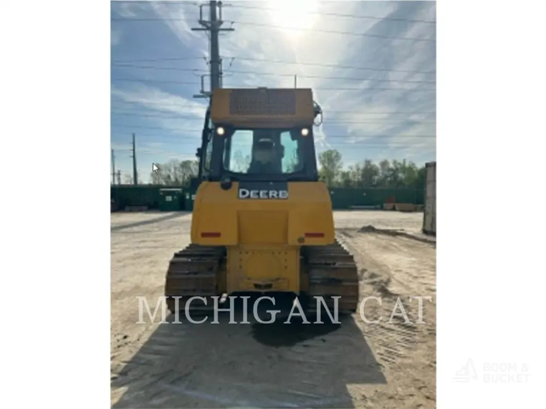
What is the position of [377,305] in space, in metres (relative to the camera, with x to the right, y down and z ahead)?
(1.30, 1.25, 4.20)

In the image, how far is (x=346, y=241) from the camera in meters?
9.47

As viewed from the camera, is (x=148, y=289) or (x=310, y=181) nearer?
(x=310, y=181)

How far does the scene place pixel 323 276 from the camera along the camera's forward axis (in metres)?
3.59

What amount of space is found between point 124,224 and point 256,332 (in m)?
10.4

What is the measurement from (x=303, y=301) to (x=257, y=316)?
23.5 inches

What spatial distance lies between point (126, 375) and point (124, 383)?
0.30 ft

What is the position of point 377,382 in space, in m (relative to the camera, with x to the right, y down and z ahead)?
(0.81, 1.39, 2.63)

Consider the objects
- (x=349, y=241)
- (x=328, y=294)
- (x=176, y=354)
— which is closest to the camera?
(x=176, y=354)

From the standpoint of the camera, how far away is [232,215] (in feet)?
11.4

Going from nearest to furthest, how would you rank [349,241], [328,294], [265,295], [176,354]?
1. [176,354]
2. [328,294]
3. [265,295]
4. [349,241]

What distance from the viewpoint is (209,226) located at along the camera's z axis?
3.48m

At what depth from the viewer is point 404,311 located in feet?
13.2

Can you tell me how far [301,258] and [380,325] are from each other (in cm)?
109

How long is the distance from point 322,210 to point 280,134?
3.45 ft

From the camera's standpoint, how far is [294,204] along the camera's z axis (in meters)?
3.47

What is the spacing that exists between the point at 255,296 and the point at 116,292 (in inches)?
79.8

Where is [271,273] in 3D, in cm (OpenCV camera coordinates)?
(-2, 75, 366)

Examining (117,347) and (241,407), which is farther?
(117,347)

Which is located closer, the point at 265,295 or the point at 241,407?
the point at 241,407

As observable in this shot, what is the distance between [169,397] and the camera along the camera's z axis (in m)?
2.49

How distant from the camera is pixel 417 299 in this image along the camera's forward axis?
14.5 ft

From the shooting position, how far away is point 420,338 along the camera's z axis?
334cm
